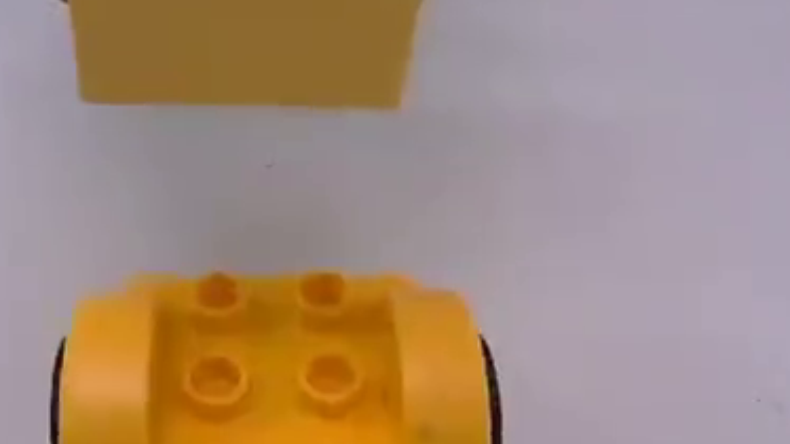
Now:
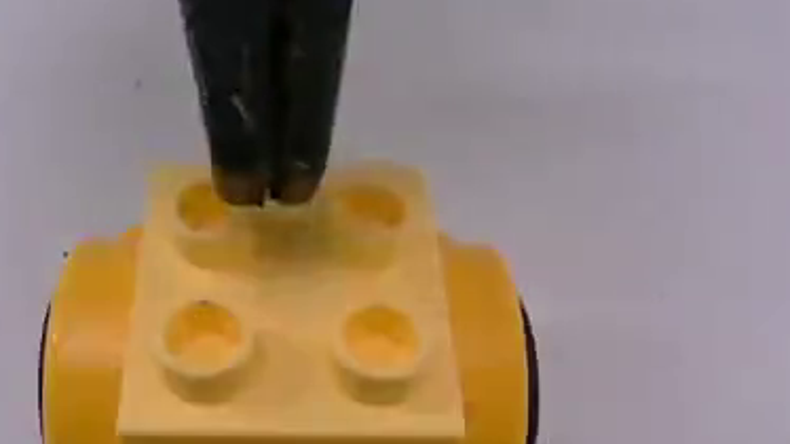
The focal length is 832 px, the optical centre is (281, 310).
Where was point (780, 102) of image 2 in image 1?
out of view
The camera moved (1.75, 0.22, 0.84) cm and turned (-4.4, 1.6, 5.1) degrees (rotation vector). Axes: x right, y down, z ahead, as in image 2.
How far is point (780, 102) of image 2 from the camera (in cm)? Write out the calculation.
Match in image 1: out of view, so can't triangulate
Estimated depth ≈ 16.8 cm
